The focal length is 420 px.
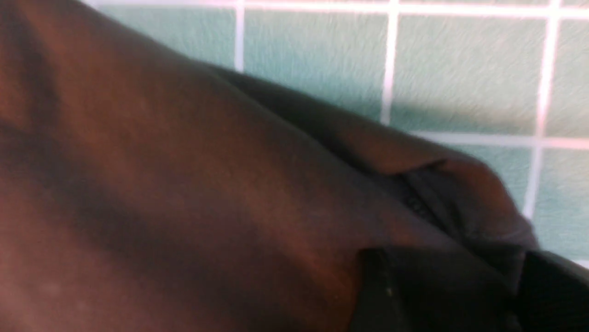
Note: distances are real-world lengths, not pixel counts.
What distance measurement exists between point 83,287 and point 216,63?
0.078m

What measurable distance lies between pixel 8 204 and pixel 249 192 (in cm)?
7.2

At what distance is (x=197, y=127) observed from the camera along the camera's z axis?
11.9 centimetres

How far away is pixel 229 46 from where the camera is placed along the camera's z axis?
132 millimetres

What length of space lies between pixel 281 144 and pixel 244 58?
34 millimetres

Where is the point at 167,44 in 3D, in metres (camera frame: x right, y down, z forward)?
(-0.043, -0.042, 0.134)

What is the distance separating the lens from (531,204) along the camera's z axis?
13.1 centimetres

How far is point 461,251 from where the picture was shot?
117 mm

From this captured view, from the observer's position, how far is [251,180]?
117mm

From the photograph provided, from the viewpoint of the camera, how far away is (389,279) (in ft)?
0.309

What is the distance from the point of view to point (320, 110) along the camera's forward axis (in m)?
0.126

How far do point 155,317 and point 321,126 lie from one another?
0.073 meters

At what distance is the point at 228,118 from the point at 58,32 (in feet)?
0.191

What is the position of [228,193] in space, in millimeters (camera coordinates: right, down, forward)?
(-21, 6, 119)

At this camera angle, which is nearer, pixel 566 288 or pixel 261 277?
pixel 566 288

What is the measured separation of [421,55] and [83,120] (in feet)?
0.340

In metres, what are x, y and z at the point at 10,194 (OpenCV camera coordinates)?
(-0.086, 0.006, 0.123)

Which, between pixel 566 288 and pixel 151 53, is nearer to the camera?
pixel 566 288

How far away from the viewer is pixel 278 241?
11.9cm

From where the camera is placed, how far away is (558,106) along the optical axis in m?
0.126

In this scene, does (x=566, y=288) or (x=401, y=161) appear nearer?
(x=566, y=288)
